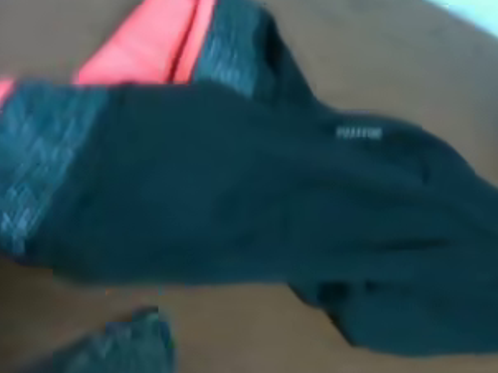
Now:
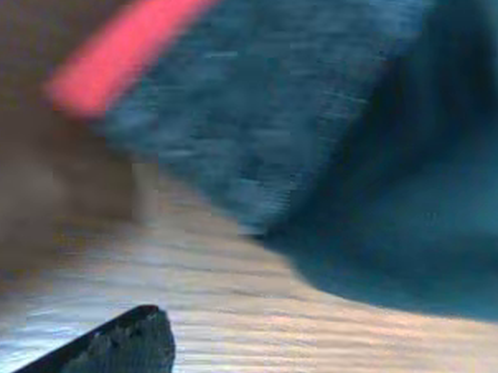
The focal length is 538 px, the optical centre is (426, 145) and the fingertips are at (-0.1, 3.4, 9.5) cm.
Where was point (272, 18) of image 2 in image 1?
[5, 152]
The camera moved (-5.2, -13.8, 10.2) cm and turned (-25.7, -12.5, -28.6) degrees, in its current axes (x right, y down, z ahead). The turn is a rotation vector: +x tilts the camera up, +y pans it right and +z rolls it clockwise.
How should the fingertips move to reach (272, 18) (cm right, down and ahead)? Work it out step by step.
Match in image 1: (5, 152)
Lens distortion: small
Corrected for the turn = (5, 152) rotated by (25.7, 12.5, 28.6) degrees = (219, -273)
Shift in y = -273 - 18 = -291 px
Pixels from centre = -273 - 145 = -418 px
Depth = (focal length × move down - pixels from centre × move ahead) / shift = (538 × (-13.8) - (-418) × 10.2) / (-291) = (-7424.4 - (-4263.6)) / (-291) = -3160.8 / (-291) = 10.9 cm
Right of the camera = (x - centre x) × depth / focal length = (272 - 426) × 10.9 / 538 = -3.1 cm
Down from the camera = (y - centre y) × depth / focal length = (18 - 145) × 10.9 / 538 = -2.6 cm
From the fingertips = (right, down, depth) - fingertips = (-3.1, -2.6, 10.9) - (-0.1, 3.4, 9.5) = (-3.0, -6.0, 1.4) cm
Between the fingers? no
